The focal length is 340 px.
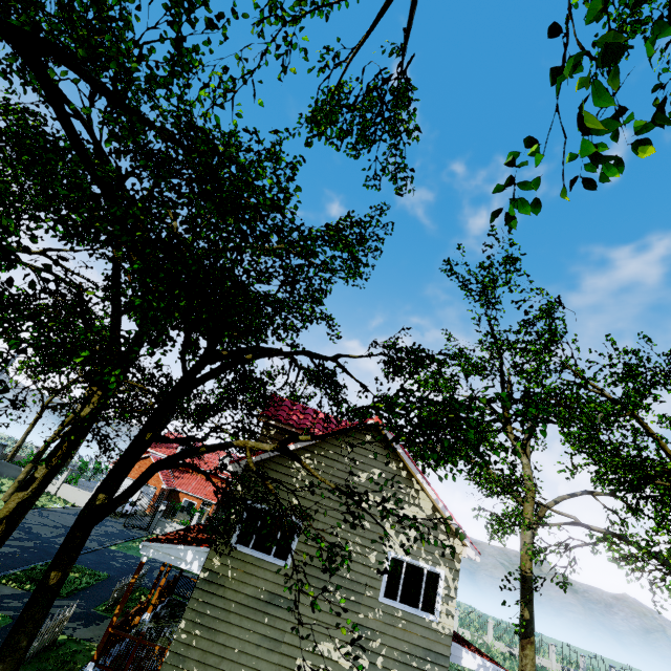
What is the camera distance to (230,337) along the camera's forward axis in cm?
1270

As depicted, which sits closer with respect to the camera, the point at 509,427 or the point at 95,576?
the point at 95,576

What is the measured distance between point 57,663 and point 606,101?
54.0ft

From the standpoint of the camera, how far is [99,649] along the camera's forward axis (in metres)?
9.25

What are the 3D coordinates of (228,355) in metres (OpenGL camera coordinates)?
(-3.11, -0.59, -9.71)

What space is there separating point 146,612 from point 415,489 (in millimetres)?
11979

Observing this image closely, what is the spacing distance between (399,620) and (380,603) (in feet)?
2.49

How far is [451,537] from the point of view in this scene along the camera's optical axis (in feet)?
38.3

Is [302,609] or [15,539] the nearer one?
[302,609]

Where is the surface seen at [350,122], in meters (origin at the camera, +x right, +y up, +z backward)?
(0.83, 11.60, -18.23)

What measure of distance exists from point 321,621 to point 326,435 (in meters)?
8.07

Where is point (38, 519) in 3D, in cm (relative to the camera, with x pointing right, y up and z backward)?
(-1999, -1237, -2256)

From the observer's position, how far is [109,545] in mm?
22375

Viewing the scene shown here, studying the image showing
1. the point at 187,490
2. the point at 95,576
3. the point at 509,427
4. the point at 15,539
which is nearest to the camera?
the point at 95,576

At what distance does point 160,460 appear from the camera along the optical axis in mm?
7055

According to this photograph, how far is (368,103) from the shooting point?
17.5 meters

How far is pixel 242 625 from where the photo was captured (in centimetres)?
982

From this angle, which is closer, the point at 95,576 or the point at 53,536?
the point at 95,576

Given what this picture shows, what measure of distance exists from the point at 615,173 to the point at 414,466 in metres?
10.7

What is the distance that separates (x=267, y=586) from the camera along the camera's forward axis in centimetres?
1030

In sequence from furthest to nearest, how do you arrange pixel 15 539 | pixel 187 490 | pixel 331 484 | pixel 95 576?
pixel 187 490
pixel 15 539
pixel 95 576
pixel 331 484

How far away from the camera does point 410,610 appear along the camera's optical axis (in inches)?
417

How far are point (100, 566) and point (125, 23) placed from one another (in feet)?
76.9
